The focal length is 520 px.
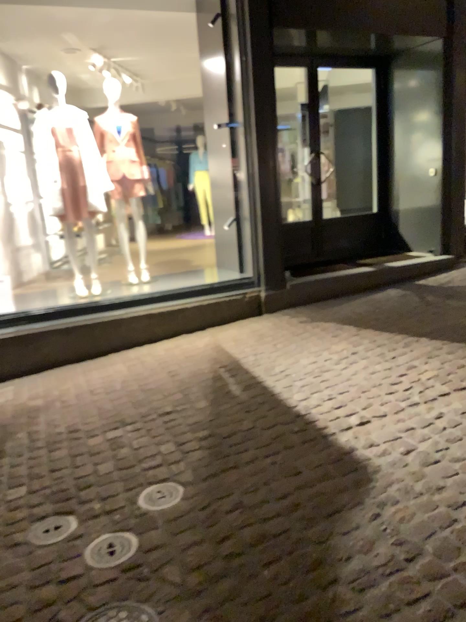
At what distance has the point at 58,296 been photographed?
4.41 metres

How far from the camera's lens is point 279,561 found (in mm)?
1838

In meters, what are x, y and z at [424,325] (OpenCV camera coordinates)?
(1.46, 0.16, 3.96)

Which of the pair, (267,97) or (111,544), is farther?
(267,97)

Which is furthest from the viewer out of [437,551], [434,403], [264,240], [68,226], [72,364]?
[264,240]

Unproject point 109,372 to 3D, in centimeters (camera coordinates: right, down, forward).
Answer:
(-93, 51, 394)

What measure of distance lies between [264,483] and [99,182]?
325 cm

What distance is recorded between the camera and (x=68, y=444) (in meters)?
2.89

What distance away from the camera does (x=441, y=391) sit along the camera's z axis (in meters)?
2.92

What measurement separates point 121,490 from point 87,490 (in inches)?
6.7

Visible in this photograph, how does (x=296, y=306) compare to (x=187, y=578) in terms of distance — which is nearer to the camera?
(x=187, y=578)

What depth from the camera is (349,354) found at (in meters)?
3.65

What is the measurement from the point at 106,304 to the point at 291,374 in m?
1.81

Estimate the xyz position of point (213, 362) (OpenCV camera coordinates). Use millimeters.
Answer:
(-136, 428, 3863)

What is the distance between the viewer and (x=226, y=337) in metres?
4.36

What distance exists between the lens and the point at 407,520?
76.8 inches

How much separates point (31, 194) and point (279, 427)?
2.86m

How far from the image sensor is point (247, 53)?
452cm

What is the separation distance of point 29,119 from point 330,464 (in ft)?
12.0

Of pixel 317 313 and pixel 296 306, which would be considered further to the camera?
pixel 296 306

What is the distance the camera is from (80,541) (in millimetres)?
2090

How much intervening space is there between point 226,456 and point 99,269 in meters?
2.72

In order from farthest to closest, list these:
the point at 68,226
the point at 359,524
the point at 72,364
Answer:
the point at 68,226
the point at 72,364
the point at 359,524
